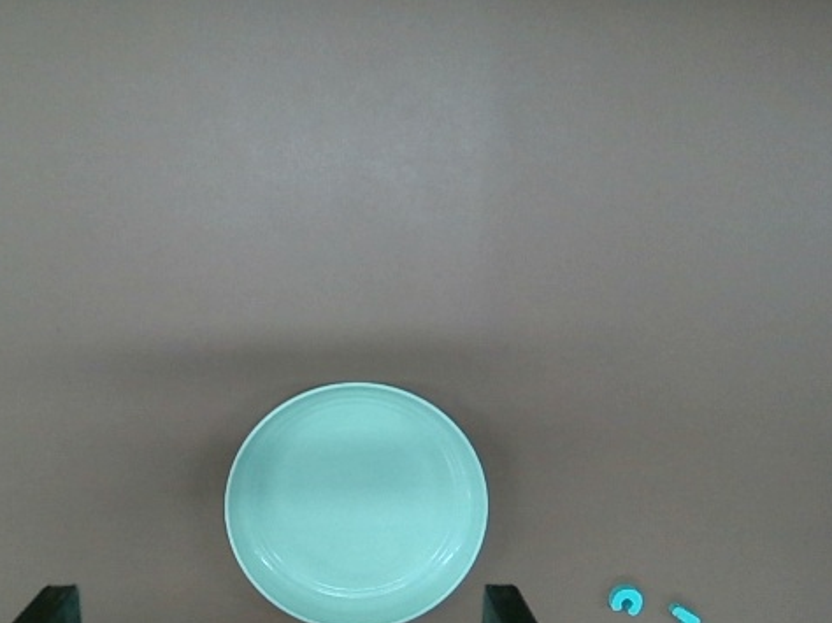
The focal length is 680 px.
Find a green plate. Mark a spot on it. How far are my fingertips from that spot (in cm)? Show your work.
Where the fingertips would meet: pixel (283, 600), depth ≈ 16.4 cm
Green plate: pixel (353, 502), depth ≈ 53.4 cm
Ahead = object depth - fingertip depth = 53.4 - 16.4 = 37.0 cm
Right of the fingertips ≈ 3.2 cm
Down from the fingertips ≈ 6.3 cm
Distance = sqrt(ahead^2 + right^2 + down^2) = sqrt(37.0^2 + 3.2^2 + 6.3^2) = 37.7 cm
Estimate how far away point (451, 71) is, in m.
0.49
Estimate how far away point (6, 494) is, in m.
0.54
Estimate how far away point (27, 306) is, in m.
0.52
